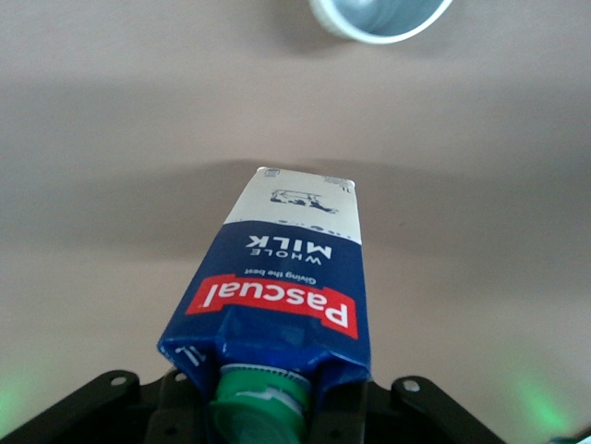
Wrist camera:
Is the point at 306,406 at a shallower depth than the point at 377,246? True or false?
True.
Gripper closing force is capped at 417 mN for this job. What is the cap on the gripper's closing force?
The closing force is capped at 417 mN.
Could you estimate how far the point at 344,431 is from the camera in meters?
0.085
What's the camera depth reading for the point at 470,297 in meters?
0.410
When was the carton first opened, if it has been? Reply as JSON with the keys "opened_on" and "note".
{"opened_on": null, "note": "The photo can't show whether or when the carton was opened."}
What's the range from the camera to the milk @ 287,277 in meters?
0.121
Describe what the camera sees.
A Pascual whole milk carton appears upside down in the view, with its green cap close to the black gripper at the bottom edge. Behind it is a plain, pale brownish surface with soft shadows and a faint green glow on both sides. Part of a round, white-rimmed object shows at the top.
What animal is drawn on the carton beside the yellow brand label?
A cow, but the brand label is red.
